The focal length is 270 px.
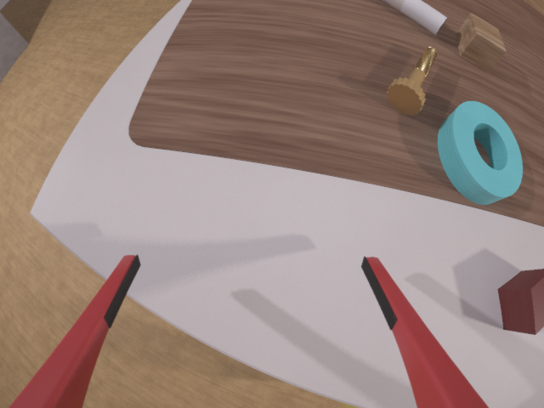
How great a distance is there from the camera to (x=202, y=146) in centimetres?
14.7

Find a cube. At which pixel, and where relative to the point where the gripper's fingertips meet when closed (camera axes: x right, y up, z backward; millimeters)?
(529,301), offset (158, -30, 13)

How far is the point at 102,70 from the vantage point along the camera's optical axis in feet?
3.530

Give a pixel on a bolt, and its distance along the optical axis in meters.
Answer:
(410, 91), 0.134 meters

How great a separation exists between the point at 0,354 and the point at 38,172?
39.43 inches

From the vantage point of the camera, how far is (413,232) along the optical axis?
0.136 meters

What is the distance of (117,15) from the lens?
3.926ft

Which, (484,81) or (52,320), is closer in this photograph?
(484,81)

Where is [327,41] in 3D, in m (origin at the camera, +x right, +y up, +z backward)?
(0.042, 0.117, -0.168)

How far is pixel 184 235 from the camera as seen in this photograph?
13.6 cm

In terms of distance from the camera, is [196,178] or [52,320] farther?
[52,320]

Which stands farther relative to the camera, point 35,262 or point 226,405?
point 35,262

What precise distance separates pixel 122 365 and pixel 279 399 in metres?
0.574

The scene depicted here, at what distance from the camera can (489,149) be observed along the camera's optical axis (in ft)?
0.477

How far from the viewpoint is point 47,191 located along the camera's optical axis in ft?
0.466

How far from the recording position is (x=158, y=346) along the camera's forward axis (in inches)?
30.94

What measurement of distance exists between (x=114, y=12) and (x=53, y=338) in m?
1.858

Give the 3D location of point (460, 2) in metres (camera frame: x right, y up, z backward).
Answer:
(0.220, 0.226, -0.196)

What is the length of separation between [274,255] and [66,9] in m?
2.503

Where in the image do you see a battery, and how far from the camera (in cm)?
(420, 14), 16.4 cm
